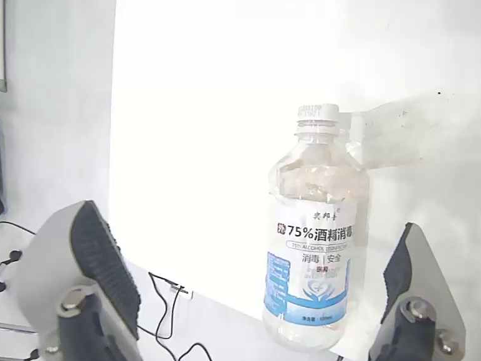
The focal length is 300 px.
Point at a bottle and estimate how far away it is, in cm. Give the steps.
Pixel: (316, 188)
Edges: (309, 350), (322, 104)
Apparent size = sqrt((322 - 309)^2 + (350 - 104)^2) = 246 px
True size: about 17.2 cm
Depth = focal length * true size / apparent size = 300 * 17.2 / 246 = 21.0 cm
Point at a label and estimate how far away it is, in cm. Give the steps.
Pixel: (311, 236)
Edges: (305, 324), (312, 201)
Apparent size = sqrt((312 - 305)^2 + (324 - 201)^2) = 123 px
True size: about 8.9 cm
Depth = focal length * true size / apparent size = 300 * 8.9 / 123 = 21.7 cm
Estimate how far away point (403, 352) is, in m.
0.073
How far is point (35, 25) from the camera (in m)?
1.216
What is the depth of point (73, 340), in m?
0.070
